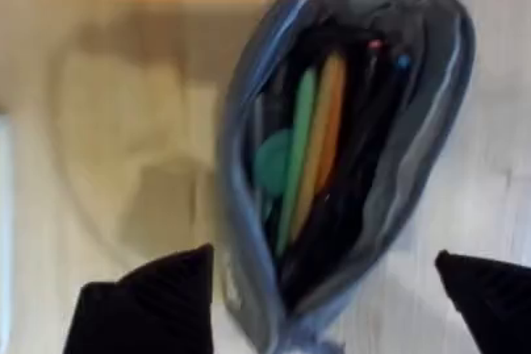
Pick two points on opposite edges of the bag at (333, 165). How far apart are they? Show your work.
True size ≈ 10.3 cm
Opposite edges: (222, 117), (416, 202)
Apparent size = √((416 - 222)² + (202 - 117)²) = 212 px
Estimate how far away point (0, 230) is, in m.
0.338
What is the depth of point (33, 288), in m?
0.353
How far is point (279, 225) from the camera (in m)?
0.292
